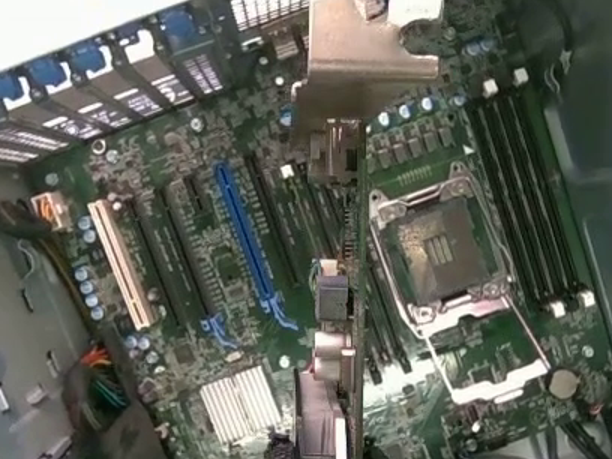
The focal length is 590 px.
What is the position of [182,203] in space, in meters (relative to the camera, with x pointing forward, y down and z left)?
(0.383, -0.016, 0.080)

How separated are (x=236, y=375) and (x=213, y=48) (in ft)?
0.67

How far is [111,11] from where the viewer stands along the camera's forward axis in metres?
0.23

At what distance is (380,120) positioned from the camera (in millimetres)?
382

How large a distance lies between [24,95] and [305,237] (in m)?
0.18

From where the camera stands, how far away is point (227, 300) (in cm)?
38.5

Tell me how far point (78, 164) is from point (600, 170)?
0.32 metres

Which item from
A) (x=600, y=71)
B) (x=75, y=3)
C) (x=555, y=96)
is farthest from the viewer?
(x=555, y=96)

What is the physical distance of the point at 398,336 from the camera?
0.39 m

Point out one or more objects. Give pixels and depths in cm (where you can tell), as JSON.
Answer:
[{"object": "finned heatsink", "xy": [237, 404], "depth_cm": 38.2}, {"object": "gpu", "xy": [330, 407]}, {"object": "silver bracket", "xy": [365, 42]}]

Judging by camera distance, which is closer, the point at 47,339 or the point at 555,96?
the point at 47,339

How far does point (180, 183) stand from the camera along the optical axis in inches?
15.05

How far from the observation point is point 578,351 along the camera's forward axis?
1.289ft

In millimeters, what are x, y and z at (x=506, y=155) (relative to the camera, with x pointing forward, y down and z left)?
(386, -47, -128)

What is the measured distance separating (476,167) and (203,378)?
226 millimetres

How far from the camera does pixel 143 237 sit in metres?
0.38

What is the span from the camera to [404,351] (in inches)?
15.04

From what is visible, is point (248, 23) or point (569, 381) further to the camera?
point (569, 381)
